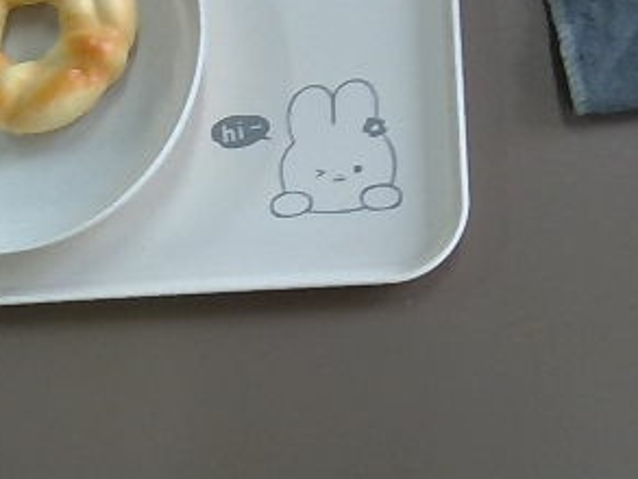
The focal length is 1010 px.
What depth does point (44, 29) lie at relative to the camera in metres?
0.500

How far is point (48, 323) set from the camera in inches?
18.53

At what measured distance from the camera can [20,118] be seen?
0.471 m

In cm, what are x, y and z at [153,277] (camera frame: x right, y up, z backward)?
(-7.7, -1.8, -46.4)

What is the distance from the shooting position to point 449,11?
1.515 ft

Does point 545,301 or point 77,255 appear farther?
point 77,255

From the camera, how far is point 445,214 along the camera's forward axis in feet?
1.448

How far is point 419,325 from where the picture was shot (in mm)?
435

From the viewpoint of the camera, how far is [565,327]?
0.422 m

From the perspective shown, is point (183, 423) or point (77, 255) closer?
point (183, 423)

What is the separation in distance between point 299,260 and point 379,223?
0.039 metres

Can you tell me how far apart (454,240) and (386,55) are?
0.314ft

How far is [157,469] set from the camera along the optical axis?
1.451 ft

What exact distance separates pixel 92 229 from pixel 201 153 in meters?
0.063

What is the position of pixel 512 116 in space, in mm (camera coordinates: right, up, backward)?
(84, 53, -450)

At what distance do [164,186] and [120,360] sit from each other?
0.084m

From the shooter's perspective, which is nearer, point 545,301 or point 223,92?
point 545,301

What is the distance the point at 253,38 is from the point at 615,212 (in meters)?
0.184

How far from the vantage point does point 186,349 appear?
0.454 m

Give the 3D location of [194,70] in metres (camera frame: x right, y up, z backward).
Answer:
(-0.056, 0.075, -0.454)

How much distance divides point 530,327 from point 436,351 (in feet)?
0.131
